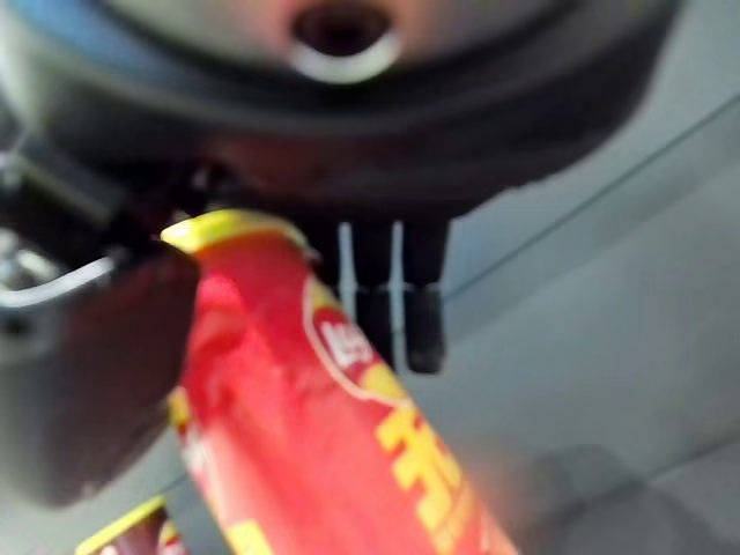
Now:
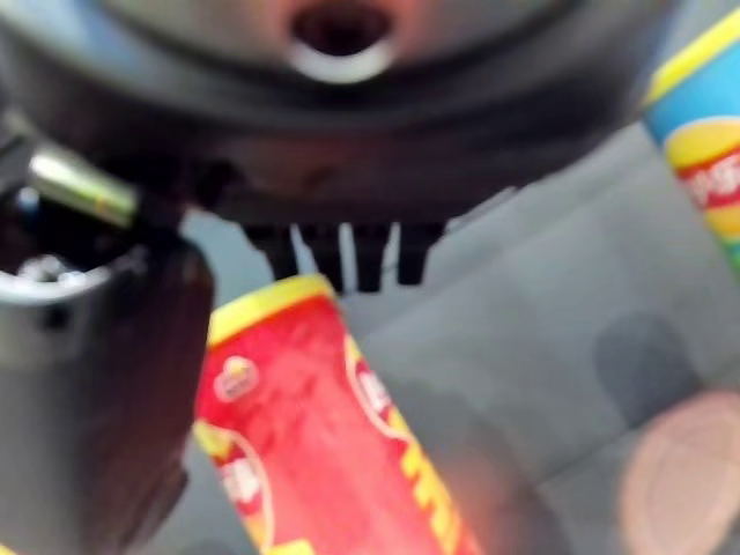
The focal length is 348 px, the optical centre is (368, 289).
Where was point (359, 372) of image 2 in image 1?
moved
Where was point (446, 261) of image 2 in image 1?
[625, 199]
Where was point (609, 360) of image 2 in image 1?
out of view
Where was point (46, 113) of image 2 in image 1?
on the gripper
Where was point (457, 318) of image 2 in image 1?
[641, 257]
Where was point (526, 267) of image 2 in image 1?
[727, 194]
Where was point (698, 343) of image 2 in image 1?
out of view
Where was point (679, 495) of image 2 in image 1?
out of view
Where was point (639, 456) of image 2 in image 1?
out of view
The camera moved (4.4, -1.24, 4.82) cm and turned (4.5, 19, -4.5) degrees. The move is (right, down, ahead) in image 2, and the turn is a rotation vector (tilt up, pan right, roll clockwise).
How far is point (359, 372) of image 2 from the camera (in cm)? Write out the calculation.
Same point in image 1: it moved, so can't triangulate
Estimated depth ≈ 14.2 cm
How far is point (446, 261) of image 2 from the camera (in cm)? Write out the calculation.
Same point in image 1: (625, 199)
Lens distortion: small
With the camera's turn undone = (625, 199) rotated by (-4.5, -19, 4.5) degrees = (479, 252)
Shift in x = 479 - 446 = 33 px
Pixels from centre = 479 - 368 = 111 px
Depth = (focal length · move right - pixels from centre · move ahead) / shift = (348 · 4.4 - 111 · 4.82) / 33 = (1531.2 - 535.02) / 33 = 996.18 / 33 = 30.2 cm
